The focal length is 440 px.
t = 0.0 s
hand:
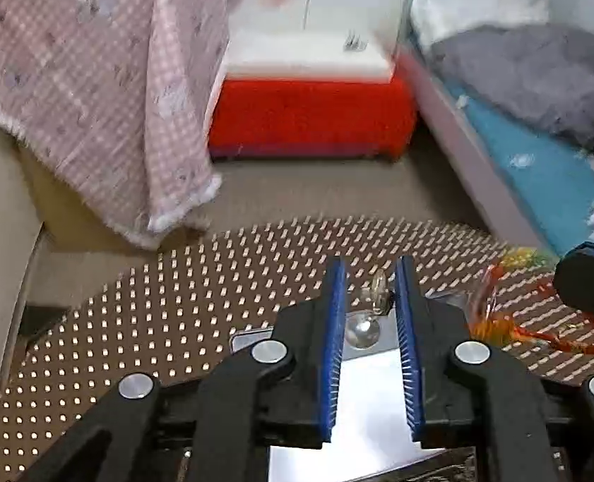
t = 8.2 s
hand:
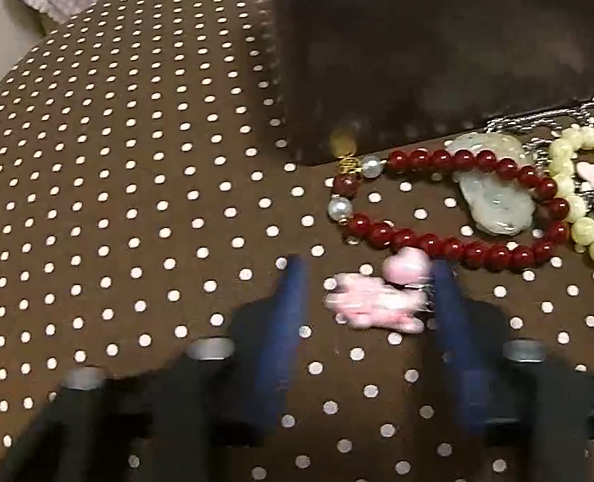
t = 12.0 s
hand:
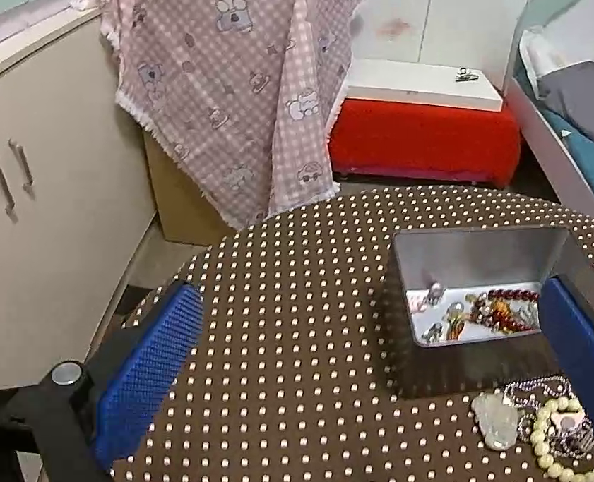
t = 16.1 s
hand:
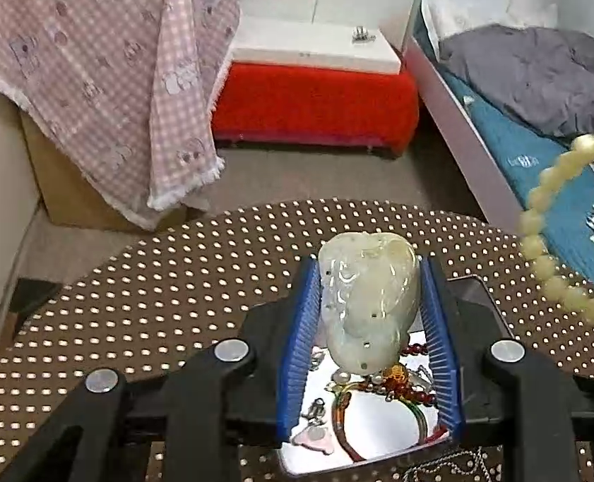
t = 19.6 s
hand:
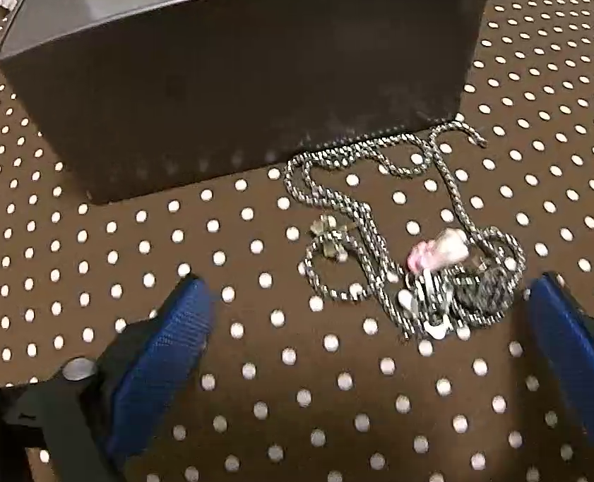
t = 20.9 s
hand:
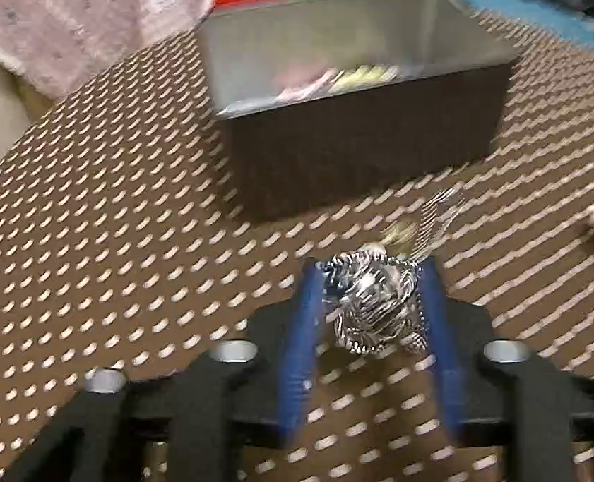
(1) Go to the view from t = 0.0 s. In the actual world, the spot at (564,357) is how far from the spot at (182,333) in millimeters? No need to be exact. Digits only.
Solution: 290
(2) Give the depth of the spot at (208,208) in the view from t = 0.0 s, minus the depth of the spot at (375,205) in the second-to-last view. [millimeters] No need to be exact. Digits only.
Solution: 1232
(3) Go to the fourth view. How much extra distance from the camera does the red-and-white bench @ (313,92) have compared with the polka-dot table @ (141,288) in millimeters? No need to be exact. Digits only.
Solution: 1027
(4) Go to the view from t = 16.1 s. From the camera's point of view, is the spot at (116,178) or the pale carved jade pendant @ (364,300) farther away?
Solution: spot at (116,178)
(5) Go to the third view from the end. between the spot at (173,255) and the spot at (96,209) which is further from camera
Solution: spot at (96,209)
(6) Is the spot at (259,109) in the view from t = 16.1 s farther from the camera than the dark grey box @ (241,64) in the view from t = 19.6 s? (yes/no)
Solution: yes
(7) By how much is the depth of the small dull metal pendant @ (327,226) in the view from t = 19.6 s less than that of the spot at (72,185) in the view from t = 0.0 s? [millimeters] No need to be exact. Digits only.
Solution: 842
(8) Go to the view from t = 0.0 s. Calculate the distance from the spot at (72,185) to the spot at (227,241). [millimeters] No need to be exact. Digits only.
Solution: 798
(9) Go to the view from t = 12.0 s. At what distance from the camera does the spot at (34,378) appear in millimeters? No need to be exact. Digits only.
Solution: 757
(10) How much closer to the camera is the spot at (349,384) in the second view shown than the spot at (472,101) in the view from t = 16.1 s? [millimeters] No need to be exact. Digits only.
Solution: 1022
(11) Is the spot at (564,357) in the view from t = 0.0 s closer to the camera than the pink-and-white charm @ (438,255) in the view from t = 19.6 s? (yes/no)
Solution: no
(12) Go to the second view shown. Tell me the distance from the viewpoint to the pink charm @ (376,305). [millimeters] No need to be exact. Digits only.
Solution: 123
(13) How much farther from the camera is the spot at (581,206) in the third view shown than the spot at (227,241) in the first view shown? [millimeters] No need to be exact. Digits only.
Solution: 618
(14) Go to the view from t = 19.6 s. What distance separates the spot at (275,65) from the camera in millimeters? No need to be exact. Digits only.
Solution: 109
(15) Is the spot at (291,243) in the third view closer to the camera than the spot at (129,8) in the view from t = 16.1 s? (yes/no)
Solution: yes
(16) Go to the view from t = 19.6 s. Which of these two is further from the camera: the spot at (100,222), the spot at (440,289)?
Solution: spot at (100,222)
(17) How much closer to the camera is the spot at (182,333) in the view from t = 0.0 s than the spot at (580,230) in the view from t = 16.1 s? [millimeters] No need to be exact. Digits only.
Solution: 509
